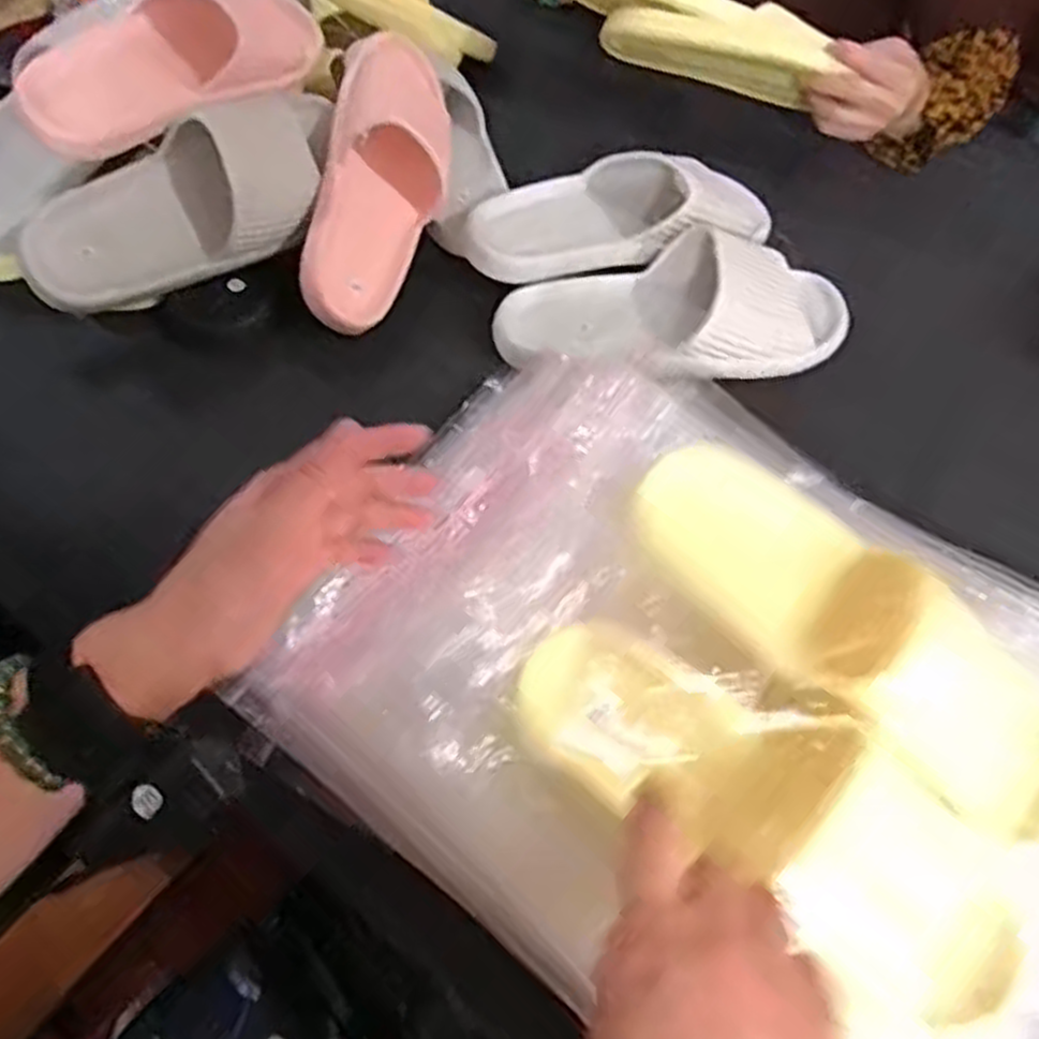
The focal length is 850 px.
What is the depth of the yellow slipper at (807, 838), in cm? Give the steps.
Opposite edges: (552, 632), (1014, 984)
Real size parallel to the image plane ≈ 27.0 cm
Size in pixels = √((1014 - 552)² + (984 - 632)²) = 581 px
Depth = focal length × real size / size in pixels = 850 × 27.0 / 581 = 39.5 cm
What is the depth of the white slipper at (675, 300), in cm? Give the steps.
Opposite edges: (506, 295), (850, 316)
Real size parallel to the image plane ≈ 26.7 cm
Size in pixels = √((850 - 506)² + (316 - 295)²) = 345 px
Depth = focal length × real size / size in pixels = 850 × 26.7 / 345 = 65.8 cm
